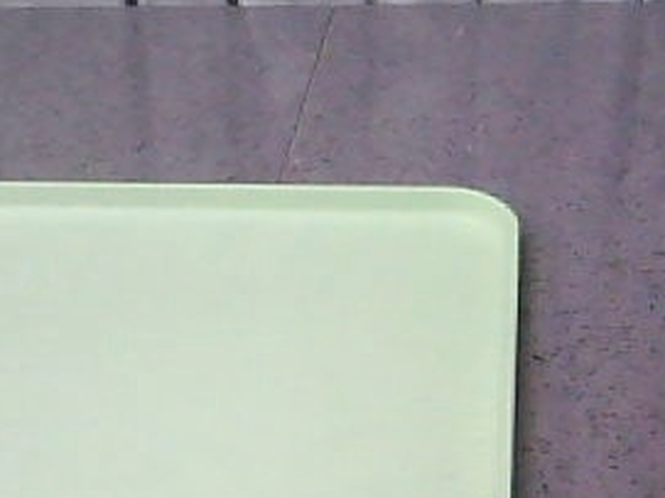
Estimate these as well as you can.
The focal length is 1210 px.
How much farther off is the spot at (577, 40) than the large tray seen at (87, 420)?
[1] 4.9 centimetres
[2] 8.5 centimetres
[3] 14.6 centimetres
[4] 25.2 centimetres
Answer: 4
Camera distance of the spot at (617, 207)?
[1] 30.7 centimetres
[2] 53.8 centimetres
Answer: 2
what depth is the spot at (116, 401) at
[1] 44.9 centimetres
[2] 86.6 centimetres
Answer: 1
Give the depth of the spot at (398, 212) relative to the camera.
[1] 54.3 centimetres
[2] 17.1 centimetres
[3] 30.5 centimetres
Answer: 1
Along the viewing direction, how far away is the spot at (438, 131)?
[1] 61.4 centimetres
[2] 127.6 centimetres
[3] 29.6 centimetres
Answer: 1
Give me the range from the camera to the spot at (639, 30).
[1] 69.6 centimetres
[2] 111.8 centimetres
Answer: 1
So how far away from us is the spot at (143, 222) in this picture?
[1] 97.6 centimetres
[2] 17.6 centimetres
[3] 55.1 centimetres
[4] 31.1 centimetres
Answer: 3
